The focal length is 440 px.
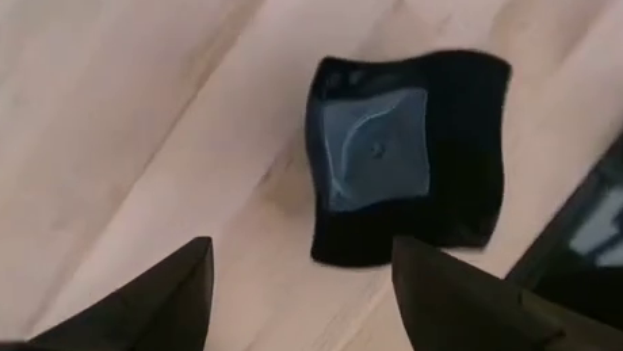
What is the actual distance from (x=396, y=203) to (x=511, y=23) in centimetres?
11.5

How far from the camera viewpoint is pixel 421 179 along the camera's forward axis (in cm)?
18.8

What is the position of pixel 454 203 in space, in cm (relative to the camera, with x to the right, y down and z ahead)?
(6.1, 1.2, 19.7)

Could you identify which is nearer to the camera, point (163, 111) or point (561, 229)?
point (163, 111)

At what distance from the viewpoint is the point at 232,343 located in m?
0.22

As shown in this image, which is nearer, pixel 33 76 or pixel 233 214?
pixel 33 76

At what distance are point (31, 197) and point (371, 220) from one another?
14.7cm

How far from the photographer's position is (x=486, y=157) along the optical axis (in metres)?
0.20

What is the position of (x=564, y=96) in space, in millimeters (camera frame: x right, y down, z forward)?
(134, -42, 249)

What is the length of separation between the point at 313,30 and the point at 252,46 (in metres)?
0.03

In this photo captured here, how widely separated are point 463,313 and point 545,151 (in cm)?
20.7

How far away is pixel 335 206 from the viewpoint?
18.0 cm

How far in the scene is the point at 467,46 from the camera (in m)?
0.23

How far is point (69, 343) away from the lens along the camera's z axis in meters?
0.06

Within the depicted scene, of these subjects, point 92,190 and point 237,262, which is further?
point 237,262

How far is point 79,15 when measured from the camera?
169 millimetres

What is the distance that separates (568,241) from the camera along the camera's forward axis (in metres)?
0.25

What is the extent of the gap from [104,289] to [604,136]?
0.28 meters

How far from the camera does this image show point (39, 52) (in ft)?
0.55

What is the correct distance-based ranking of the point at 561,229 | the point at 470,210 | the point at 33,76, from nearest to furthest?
the point at 33,76
the point at 470,210
the point at 561,229

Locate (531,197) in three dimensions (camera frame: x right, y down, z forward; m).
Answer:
(0.122, 0.012, 0.259)

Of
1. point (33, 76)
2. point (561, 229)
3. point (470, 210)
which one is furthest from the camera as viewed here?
point (561, 229)

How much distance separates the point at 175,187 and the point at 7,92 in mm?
79
